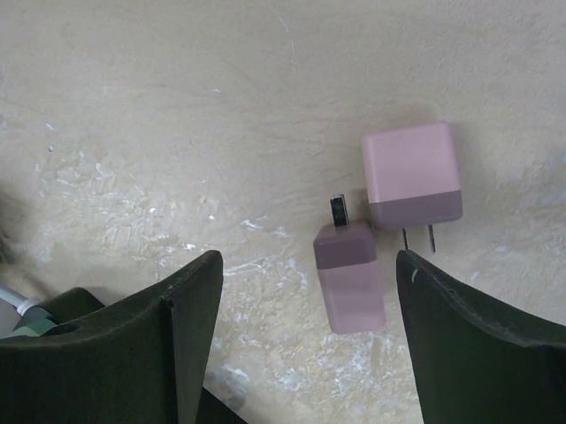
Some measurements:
Query: Compute the depth of pixel 418,171 in camera coordinates.
Result: roughly 0.168 m
Query: Camera distance of pixel 251,75?
Result: roughly 0.206 m
Query: what depth is pixel 544,210 at
Result: roughly 0.182 m
Query: Please report the distance between the lens and pixel 257,132.
Result: roughly 0.208 m
Query: how far away is pixel 15,200 from the camera in this shot
Result: roughly 0.244 m
Query: Give me the depth of pixel 139,109.
Result: roughly 0.221 m
